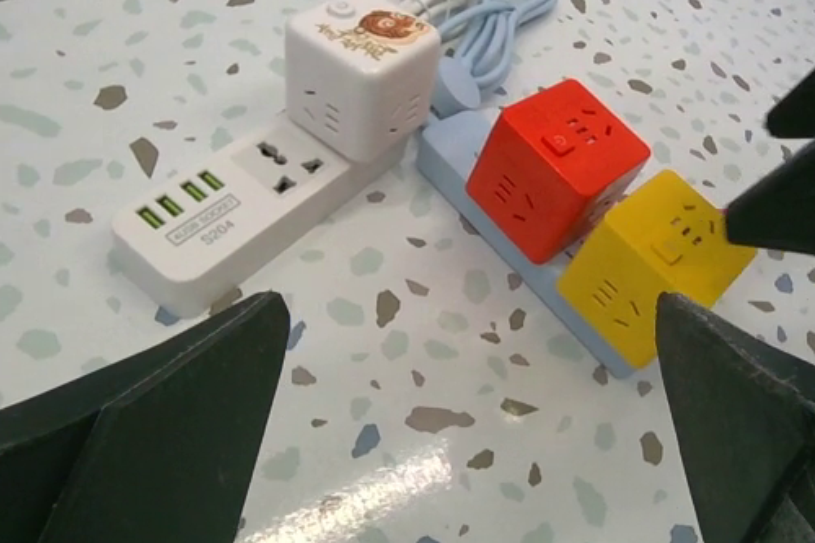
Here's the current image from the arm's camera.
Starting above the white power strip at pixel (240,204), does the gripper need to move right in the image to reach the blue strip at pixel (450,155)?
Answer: yes
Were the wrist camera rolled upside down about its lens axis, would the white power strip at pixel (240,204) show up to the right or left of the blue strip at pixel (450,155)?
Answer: right
